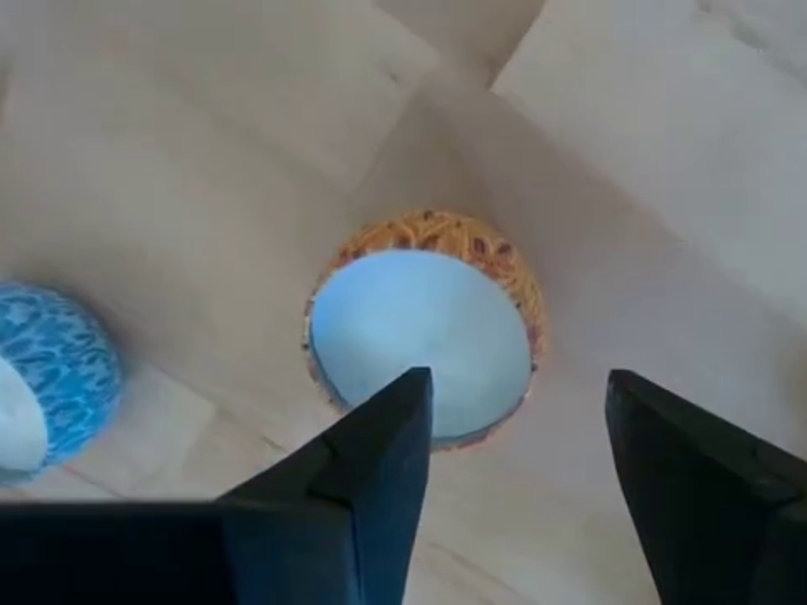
Input: fingertips to the round orange-patterned candle jar at column 427, row 296, forward component along the gripper's pointing direction only?
a: 7.0 centimeters b: 2.5 centimeters c: 11.7 centimeters d: 4.2 centimeters
Output: b: 2.5 centimeters
Input: What is the projected distance from the fingertips to the blue-patterned holder at column 19, row 318 along the approach direction?
a: 4.9 centimeters b: 2.7 centimeters c: 1.5 centimeters
Output: a: 4.9 centimeters
Input: Tell me whether the blue-patterned holder at column 19, row 318 sits left of the fingers.
a: No b: Yes
Output: b: Yes
Input: Relative to the claw's center line in the wrist camera, how far up or down is the round orange-patterned candle jar at column 427, row 296 (cm)?
Output: 1.1 centimeters up
